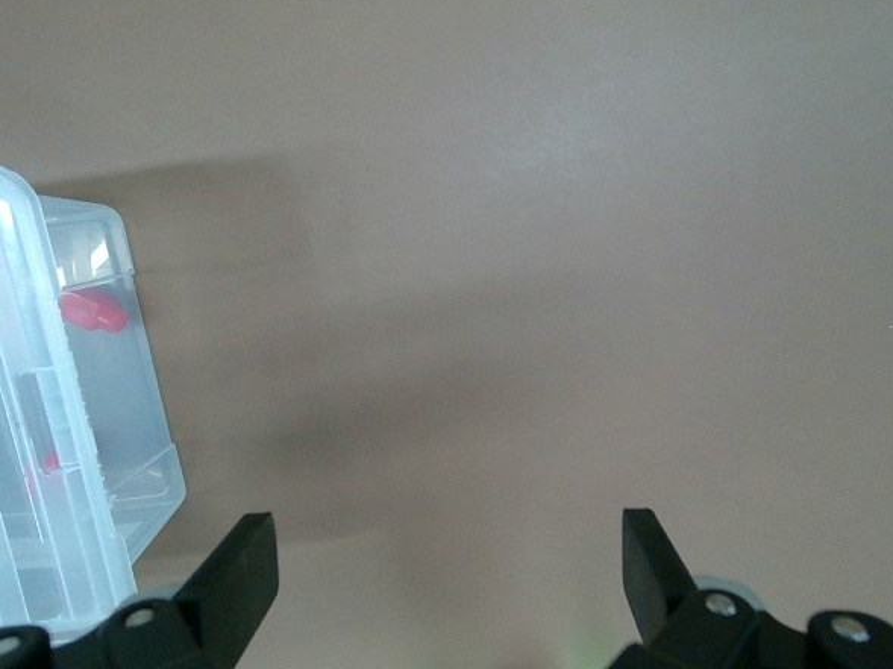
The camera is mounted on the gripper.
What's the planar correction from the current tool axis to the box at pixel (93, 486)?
298 mm left, then 114 mm down.

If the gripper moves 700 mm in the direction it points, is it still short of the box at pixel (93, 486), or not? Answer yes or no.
No.

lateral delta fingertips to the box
298 mm left.

